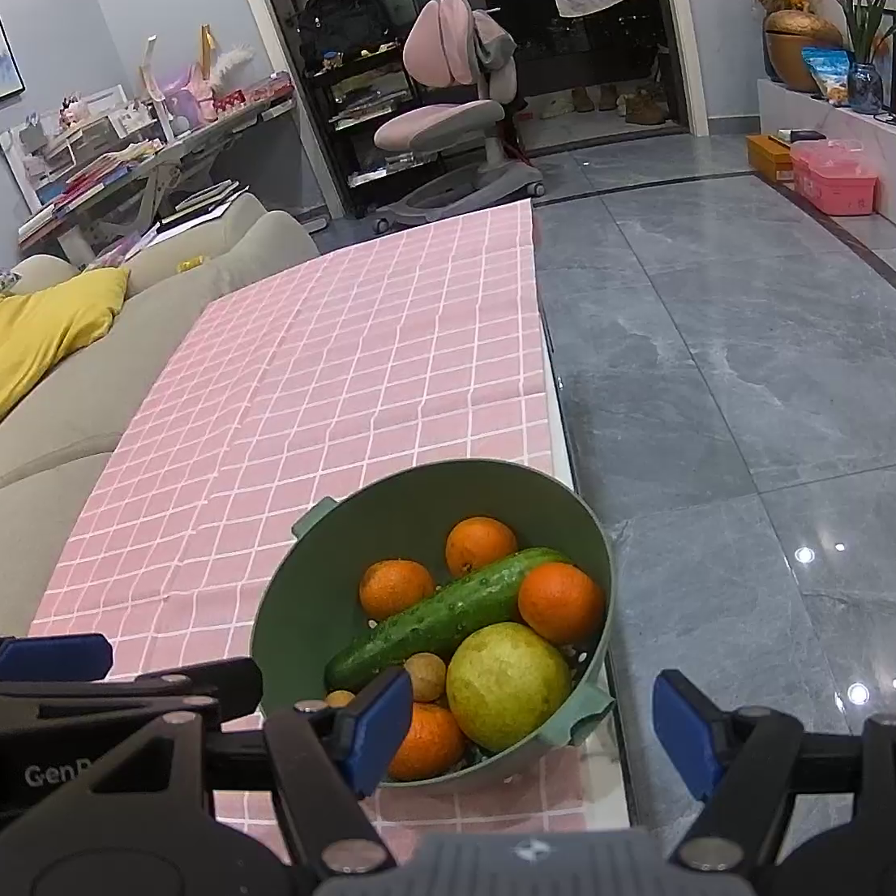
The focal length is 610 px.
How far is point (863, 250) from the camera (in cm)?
138.8
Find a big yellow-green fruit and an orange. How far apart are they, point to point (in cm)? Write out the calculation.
Big yellow-green fruit: pixel (509, 679), depth ≈ 28.1 cm
Orange: pixel (559, 599), depth ≈ 29.6 cm
Difference across the image ≈ 4.4 cm
Depth difference = 29.6 - 28.1 = 1.5 cm
Straight-line distance = √(difference across the image² + depth difference²) = √(4.4² + 1.5²) = 4.6 cm
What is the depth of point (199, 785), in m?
0.07
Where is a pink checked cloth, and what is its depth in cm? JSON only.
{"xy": [370, 362], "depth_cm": 63.0}
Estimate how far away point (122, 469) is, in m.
0.64
